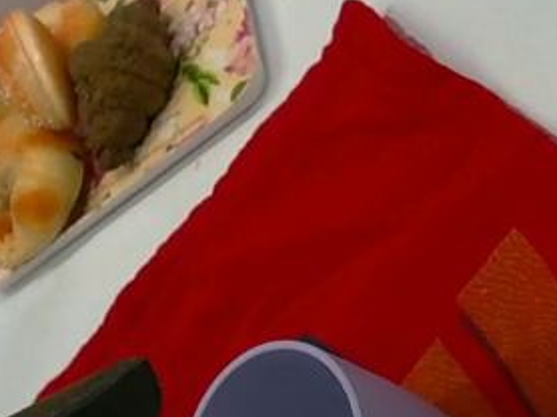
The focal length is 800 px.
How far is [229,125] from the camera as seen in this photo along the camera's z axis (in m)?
0.501

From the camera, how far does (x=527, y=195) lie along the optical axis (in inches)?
12.90

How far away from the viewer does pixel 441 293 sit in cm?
34.2

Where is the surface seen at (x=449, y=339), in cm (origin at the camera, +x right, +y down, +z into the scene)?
(7.3, 5.6, 33.2)

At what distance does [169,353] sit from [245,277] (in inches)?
2.58

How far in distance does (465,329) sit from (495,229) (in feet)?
0.149

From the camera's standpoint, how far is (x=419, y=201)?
1.207 feet

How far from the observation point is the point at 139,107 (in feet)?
1.761

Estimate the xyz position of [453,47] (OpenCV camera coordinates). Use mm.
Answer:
(88, -81, 396)

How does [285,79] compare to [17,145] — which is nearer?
[285,79]

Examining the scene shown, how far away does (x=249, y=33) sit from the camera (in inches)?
19.75

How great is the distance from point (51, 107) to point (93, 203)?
0.225 feet

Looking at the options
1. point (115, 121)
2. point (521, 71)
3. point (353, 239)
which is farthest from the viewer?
point (115, 121)

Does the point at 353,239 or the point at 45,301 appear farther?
the point at 45,301

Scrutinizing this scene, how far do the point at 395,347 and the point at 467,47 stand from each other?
0.504ft

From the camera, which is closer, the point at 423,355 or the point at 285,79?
the point at 423,355

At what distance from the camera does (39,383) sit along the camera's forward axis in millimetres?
544

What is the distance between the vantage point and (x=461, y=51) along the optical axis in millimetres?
392

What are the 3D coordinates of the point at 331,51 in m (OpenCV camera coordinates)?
(0.030, -0.085, 0.436)

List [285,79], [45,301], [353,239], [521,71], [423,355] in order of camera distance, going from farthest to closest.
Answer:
1. [45,301]
2. [285,79]
3. [353,239]
4. [521,71]
5. [423,355]

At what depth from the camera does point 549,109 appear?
0.344 metres

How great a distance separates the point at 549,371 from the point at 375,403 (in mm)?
92

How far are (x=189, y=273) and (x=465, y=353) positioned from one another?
18.3 centimetres
